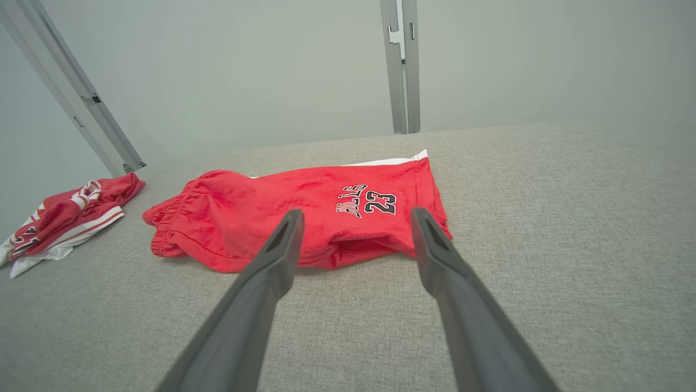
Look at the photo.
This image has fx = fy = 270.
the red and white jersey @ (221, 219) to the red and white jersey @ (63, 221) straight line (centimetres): 25.1
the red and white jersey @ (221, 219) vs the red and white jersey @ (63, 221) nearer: red and white jersey @ (221, 219)
